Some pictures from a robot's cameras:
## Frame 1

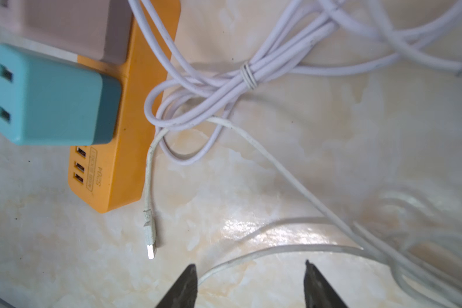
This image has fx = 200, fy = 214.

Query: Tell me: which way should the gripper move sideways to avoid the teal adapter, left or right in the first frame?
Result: right
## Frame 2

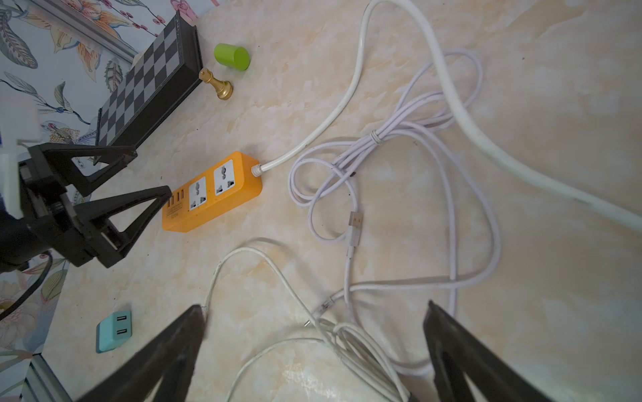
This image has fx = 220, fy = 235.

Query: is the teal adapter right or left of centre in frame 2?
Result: left
